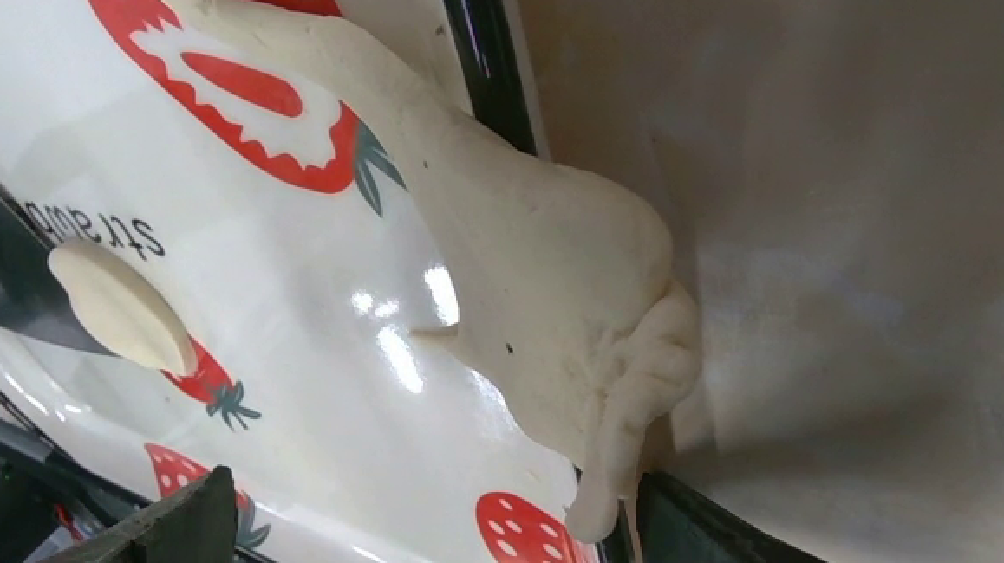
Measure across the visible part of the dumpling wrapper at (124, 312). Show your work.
Physical span: about 5.3 cm
Opposite edges: (52, 250), (193, 373)
Apparent span = sqrt((193 - 52)^2 + (373 - 250)^2) = 187 px
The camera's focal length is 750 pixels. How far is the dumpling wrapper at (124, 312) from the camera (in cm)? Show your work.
Depth = focal length * physical span / apparent span = 750 * 5.3 / 187 = 21.3 cm
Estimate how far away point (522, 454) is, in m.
0.163
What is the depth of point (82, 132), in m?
0.168
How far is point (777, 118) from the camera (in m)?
0.085
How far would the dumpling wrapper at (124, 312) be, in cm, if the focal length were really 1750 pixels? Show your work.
Depth = focal length * physical span / apparent span = 1750 * 5.3 / 187 = 49.6 cm
